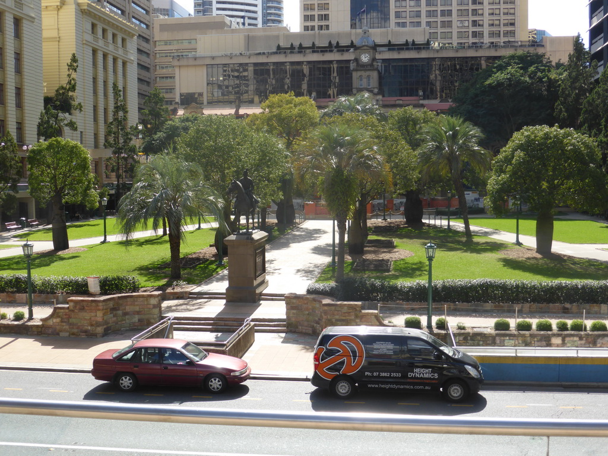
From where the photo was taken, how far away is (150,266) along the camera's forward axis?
33469 millimetres

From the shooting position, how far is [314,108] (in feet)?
184

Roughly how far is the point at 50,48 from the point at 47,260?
4448 centimetres

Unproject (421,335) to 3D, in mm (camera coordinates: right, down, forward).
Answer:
(3222, 2944, 15602)

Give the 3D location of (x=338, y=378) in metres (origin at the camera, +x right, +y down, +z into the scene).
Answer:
(0.92, 4.00, 15.08)

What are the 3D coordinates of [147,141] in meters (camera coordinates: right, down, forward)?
(-18.75, -10.35, 68.06)

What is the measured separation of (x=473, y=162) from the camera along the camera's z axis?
40594 mm

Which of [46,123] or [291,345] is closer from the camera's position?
[291,345]

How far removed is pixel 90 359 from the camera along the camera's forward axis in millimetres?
19109

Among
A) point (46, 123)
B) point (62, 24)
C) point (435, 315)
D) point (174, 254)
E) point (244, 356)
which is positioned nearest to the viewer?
point (244, 356)

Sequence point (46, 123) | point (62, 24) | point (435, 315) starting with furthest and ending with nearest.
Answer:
point (62, 24)
point (46, 123)
point (435, 315)

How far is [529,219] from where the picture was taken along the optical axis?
2132 inches

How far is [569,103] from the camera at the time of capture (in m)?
60.6

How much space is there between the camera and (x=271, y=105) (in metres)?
55.5

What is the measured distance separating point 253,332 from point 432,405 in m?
8.33

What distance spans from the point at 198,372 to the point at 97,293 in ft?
41.0

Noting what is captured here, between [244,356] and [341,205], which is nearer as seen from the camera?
[244,356]

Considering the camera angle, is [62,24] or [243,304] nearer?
[243,304]

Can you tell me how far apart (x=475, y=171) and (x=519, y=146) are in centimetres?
1065

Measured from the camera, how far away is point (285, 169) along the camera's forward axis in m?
38.7

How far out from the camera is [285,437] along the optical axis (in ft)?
13.1

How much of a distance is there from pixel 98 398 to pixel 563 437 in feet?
47.3

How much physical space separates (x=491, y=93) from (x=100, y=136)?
49.8 metres
